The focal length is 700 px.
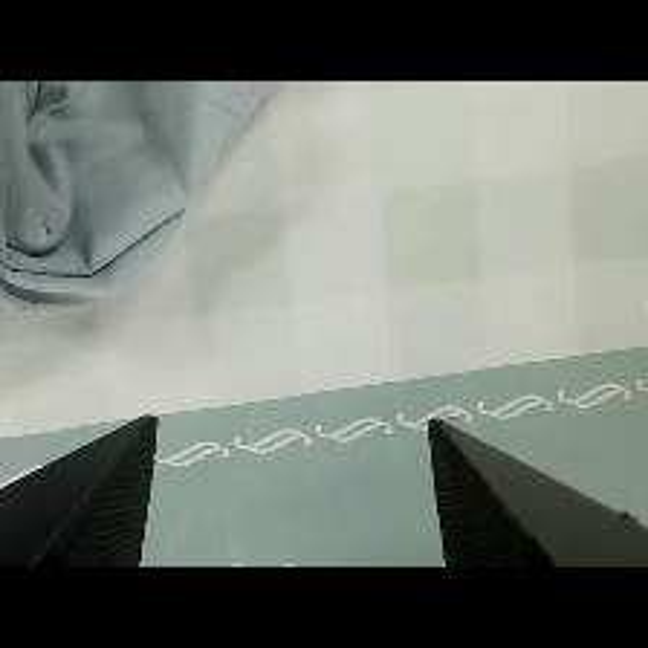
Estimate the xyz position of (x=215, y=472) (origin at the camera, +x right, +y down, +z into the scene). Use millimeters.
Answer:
(-36, 58, 292)

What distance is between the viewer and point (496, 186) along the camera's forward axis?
0.909 ft

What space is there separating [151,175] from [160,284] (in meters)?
0.043

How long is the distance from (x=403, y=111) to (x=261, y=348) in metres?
0.109

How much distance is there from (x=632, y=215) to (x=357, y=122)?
0.118m

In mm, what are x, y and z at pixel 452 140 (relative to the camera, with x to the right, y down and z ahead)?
(59, -77, 273)

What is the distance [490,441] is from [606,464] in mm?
53

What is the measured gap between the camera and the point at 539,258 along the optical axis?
0.284 m

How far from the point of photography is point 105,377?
0.282 m

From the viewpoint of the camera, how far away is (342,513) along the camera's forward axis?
0.298m

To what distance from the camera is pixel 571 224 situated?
0.282 m

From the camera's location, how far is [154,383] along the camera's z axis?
284 mm

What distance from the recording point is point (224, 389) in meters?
0.286

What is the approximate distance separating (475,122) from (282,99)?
0.076 meters

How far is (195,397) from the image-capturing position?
0.286 metres

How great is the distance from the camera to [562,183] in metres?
0.279

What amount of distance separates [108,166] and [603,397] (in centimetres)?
22.4

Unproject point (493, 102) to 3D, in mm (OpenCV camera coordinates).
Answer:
(75, -91, 271)
